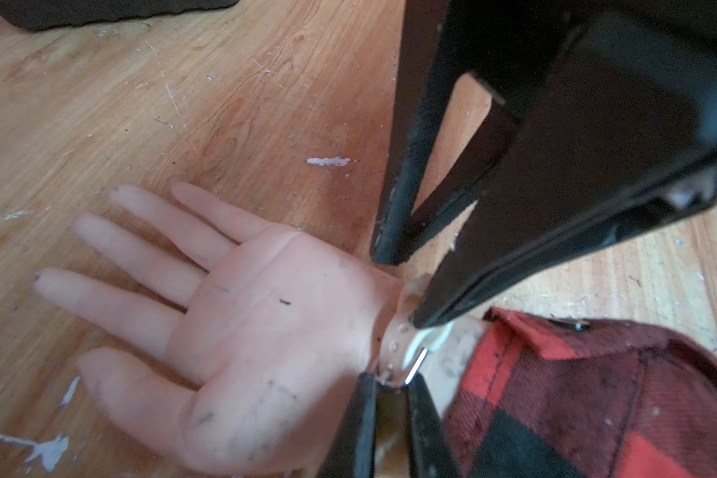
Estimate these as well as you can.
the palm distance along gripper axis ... 2.3 cm
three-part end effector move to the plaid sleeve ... 7.3 cm to the right, 0.0 cm down, 0.9 cm back
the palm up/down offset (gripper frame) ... 0.3 cm up
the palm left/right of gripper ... left
